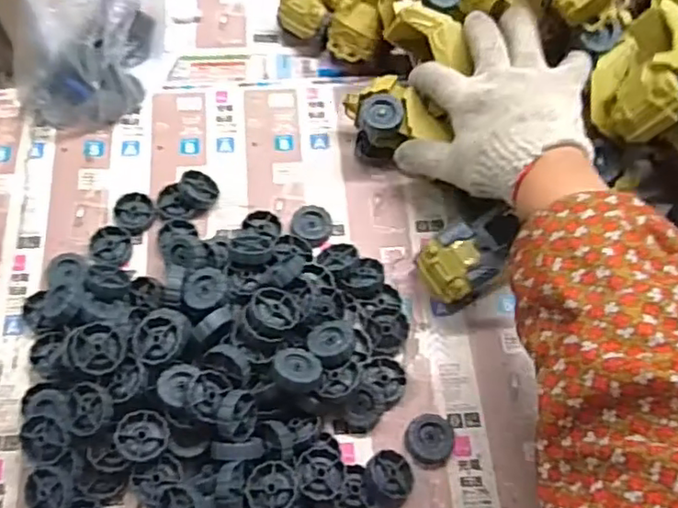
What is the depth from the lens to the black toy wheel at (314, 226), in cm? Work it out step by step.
Edge pixels: (294, 212), (330, 237)
Real size across the view: about 4.1 cm
Size in pixels = sqrt((330 - 294)^2 + (237 - 212)^2) = 44 px
Focal length: about 600 px
Distance = focal length * real size / size in pixels = 600 * 4.1 / 44 = 55.9 cm
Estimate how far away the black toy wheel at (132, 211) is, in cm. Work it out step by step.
Edge pixels: (112, 213), (156, 213)
Real size across the view: about 4.1 cm
Size in pixels = 156 - 112 = 44 px
Distance = focal length * real size / size in pixels = 600 * 4.1 / 44 = 55.9 cm
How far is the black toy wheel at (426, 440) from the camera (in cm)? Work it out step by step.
Edge pixels: (429, 413), (429, 468)
Real size across the view: about 4.4 cm
Size in pixels = 468 - 413 = 55 px
Distance = focal length * real size / size in pixels = 600 * 4.4 / 55 = 48.0 cm
